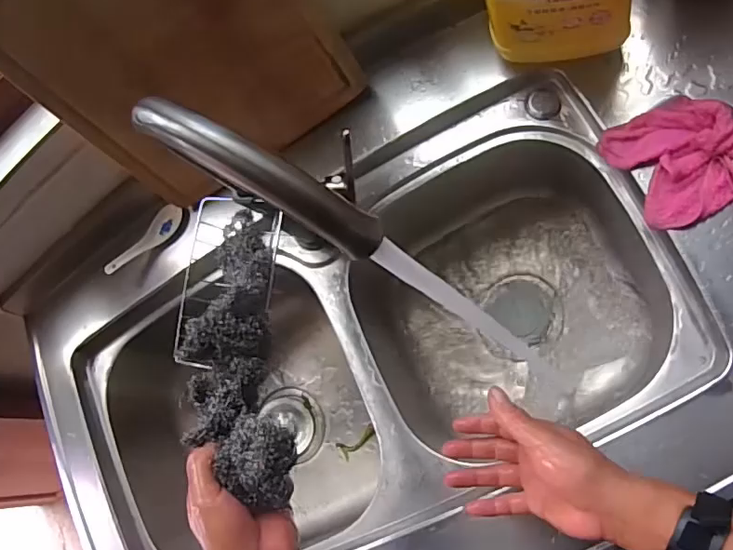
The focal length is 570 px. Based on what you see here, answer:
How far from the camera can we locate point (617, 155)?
52.9cm

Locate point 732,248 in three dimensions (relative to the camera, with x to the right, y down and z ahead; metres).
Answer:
(0.349, -0.035, 0.469)

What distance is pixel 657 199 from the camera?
50.0 cm

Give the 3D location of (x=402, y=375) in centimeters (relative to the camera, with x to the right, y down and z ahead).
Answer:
(4.3, 12.2, 68.4)

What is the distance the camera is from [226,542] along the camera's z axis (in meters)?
0.359

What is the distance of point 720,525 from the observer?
28.1 cm

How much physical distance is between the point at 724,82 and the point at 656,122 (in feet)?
0.360

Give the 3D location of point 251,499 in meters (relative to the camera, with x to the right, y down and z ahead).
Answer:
(-0.085, 0.157, 0.381)

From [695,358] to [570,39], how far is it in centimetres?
34.1

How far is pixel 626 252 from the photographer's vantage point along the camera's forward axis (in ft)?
2.129

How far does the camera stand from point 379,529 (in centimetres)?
54.0

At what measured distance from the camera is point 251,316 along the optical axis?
1.423 ft

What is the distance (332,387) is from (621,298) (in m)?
0.413

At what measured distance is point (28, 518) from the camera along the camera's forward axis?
1.788m

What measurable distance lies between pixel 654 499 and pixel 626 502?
0.77 inches

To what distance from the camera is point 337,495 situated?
0.743 m

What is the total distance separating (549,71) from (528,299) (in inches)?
11.17
